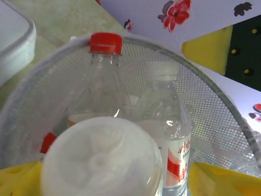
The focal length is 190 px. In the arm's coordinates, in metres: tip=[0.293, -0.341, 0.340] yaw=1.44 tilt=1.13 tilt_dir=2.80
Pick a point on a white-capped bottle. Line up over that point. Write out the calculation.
White-capped bottle: at (165, 124)
Where the gripper would land: (116, 159)
Gap right in the image ≈ 0.073 m
Gap up in the image ≈ 0.055 m
Image right, in the arm's axes = (cos(yaw), sin(yaw)) = (cos(1.44), sin(1.44)) = (0.130, 0.991)
Image up, in the arm's axes = (-sin(yaw), cos(yaw)) = (-0.991, 0.130)
Move = gap right × image right + gap up × image up = 0.073 × (0.130, 0.991) + 0.055 × (-0.991, 0.130) = (-0.045, 0.079) m
Goal = tip + move = (0.293, -0.341) + (-0.045, 0.079) = (0.248, -0.262) m
Distance to move = √((-0.045)² + 0.079²) = 0.091 m
Already lined up (within 0.02 m)? 0.091 ≥ 0.02, so no
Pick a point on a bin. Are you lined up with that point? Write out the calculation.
Bin: at (212, 111)
Where the gripper would land: (116, 159)
Gap right in the image ≈ 0.167 m
Gap up in the image ≈ 0.100 m
Image right, in the arm's axes = (cos(yaw), sin(yaw)) = (cos(1.44), sin(1.44)) = (0.130, 0.991)
Image up, in the arm's axes = (-sin(yaw), cos(yaw)) = (-0.991, 0.130)
Move = gap right × image right + gap up × image up = 0.167 × (0.130, 0.991) + 0.100 × (-0.991, 0.130) = (-0.077, 0.178) m
Goal = tip + move = (0.293, -0.341) + (-0.077, 0.178) = (0.216, -0.163) m
Distance to move = √((-0.077)² + 0.178²) = 0.194 m
Lined up (within 0.02 m)? 0.194 ≥ 0.02, so no
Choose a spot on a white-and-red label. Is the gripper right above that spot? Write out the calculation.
White-and-red label: at (180, 153)
Where the gripper would land: (116, 159)
Gap right in the image ≈ 0.090 m
Gap up in the image ≈ 0.030 m
Image right, in the arm's axes = (cos(yaw), sin(yaw)) = (cos(1.44), sin(1.44)) = (0.130, 0.991)
Image up, in the arm's axes = (-sin(yaw), cos(yaw)) = (-0.991, 0.130)
Move = gap right × image right + gap up × image up = 0.090 × (0.130, 0.991) + 0.030 × (-0.991, 0.130) = (-0.018, 0.093) m
Goal = tip + move = (0.293, -0.341) + (-0.018, 0.093) = (0.275, -0.248) m
Distance to move = √((-0.018)² + 0.093²) = 0.095 m
Lined up (within 0.02 m)? 0.095 ≥ 0.02, so no
